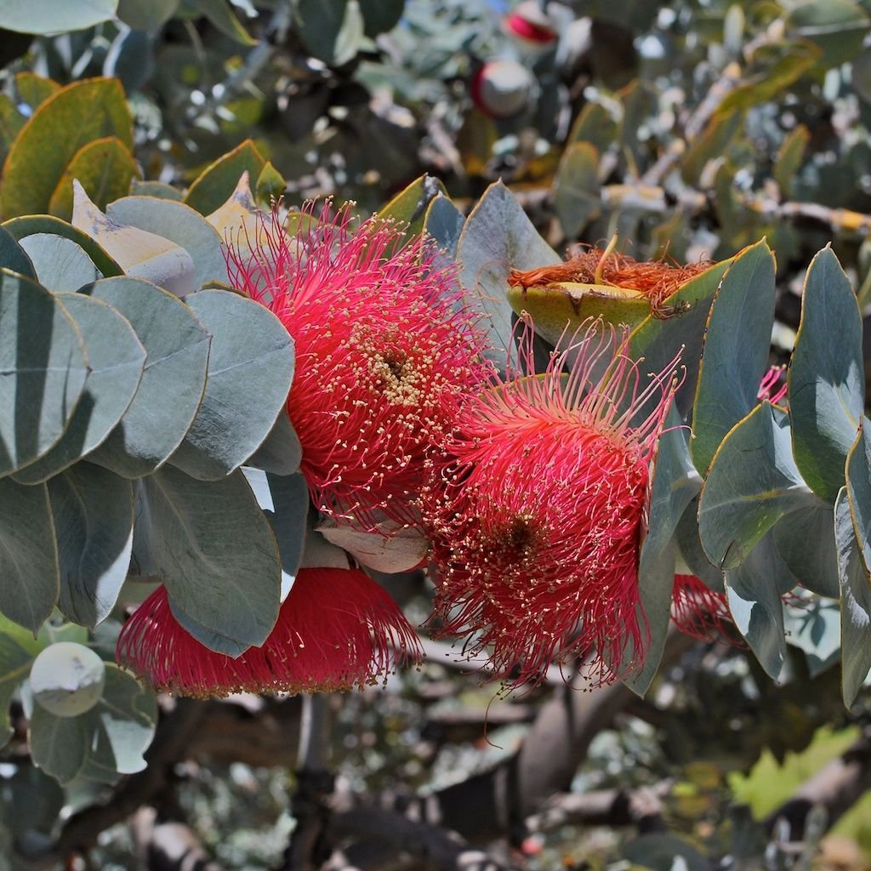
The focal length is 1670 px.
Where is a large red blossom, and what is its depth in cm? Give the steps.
Location: (549, 511)
Opposite edges: (515, 684), (594, 326)
Span in pixels = sqrt((594 - 515)^2 + (684 - 326)^2) = 367 px
True span ≈ 8.8 cm
Distance = focal length * true span / span in pixels = 1670 * 8.8 / 367 = 40.0 cm
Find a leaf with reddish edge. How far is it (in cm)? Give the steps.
Location: (827, 376)
Opposite edges: (823, 498), (830, 249)
Span in pixels = sqrt((830 - 823)^2 + (498 - 249)^2) = 249 px
True span ≈ 5.7 cm
Distance = focal length * true span / span in pixels = 1670 * 5.7 / 249 = 38.2 cm
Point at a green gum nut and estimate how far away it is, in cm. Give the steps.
Location: (577, 305)
Opposite edges: (512, 307), (650, 305)
Span in pixels = sqrt((650 - 512)^2 + (307 - 305)^2) = 138 px
True span ≈ 3.3 cm
Distance = focal length * true span / span in pixels = 1670 * 3.3 / 138 = 39.9 cm
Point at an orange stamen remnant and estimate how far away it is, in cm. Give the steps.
Location: (614, 273)
Opposite edges: (511, 270), (708, 267)
Span in pixels = sqrt((708 - 511)^2 + (270 - 267)^2) = 197 px
True span ≈ 4.9 cm
Distance = focal length * true span / span in pixels = 1670 * 4.9 / 197 = 41.5 cm
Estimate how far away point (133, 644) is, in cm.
41.7
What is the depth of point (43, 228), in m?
0.370
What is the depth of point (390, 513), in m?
0.402
